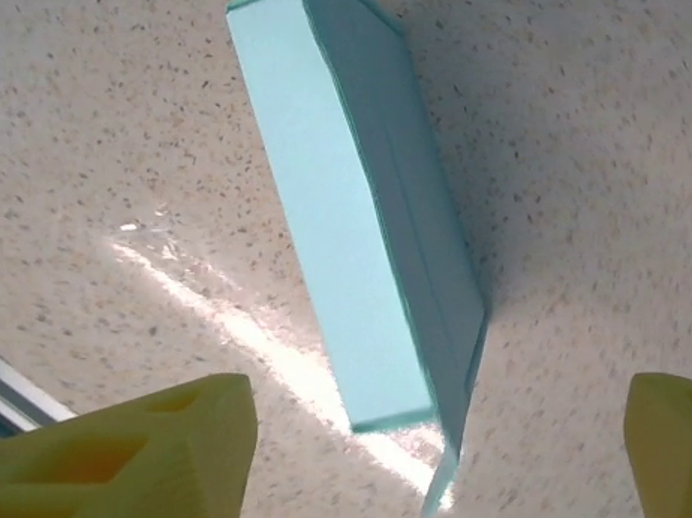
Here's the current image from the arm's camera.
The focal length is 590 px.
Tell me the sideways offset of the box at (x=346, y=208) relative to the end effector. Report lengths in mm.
left 29 mm

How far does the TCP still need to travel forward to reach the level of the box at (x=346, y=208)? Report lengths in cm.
9.8 cm

